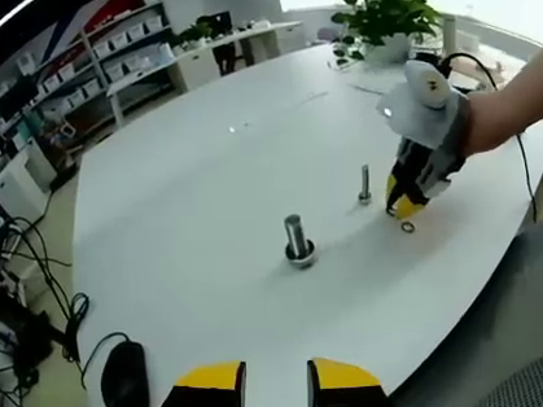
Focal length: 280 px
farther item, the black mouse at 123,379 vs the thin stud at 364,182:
thin stud
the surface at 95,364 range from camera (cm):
27
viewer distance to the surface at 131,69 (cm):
414
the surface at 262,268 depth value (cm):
33
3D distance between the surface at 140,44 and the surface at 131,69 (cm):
50
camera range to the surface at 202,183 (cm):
51
